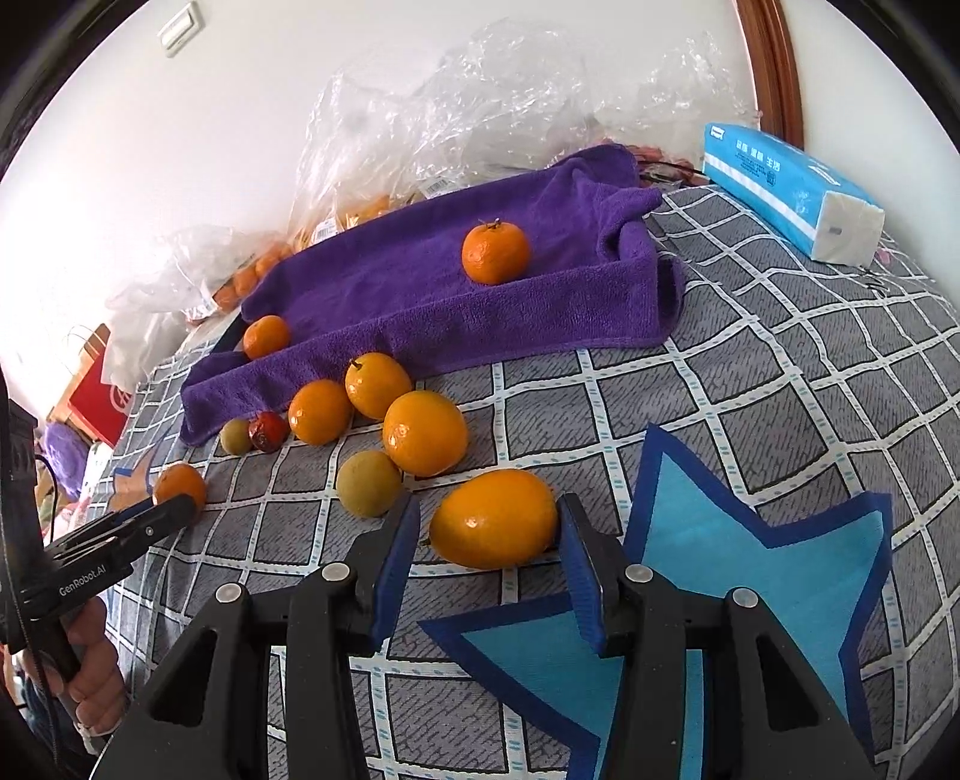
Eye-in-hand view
Making a two-panel strip of the smaller orange @ [321, 410] and the blue tissue pack @ [768, 185] arranged as they are in the photo, which panel goes on the right, the blue tissue pack @ [768, 185] or the smaller orange @ [321, 410]?
Answer:
The blue tissue pack
Is it false that the blue tissue pack @ [768, 185] sits right of the photo's centre?
Answer:
No
If the picture were flipped upside down, would the smooth orange @ [425, 429] be below the blue tissue pack @ [768, 185]?
Answer:
No
Suppose the robot wants the smaller orange @ [321, 410] to leave its view as fast as possible. Should it rotate the camera left or right?
Answer:
Right
If this picture were rotated 90 degrees counterclockwise, which of the smaller orange @ [321, 410] or the blue tissue pack @ [768, 185] would be further left?
Answer:
The blue tissue pack
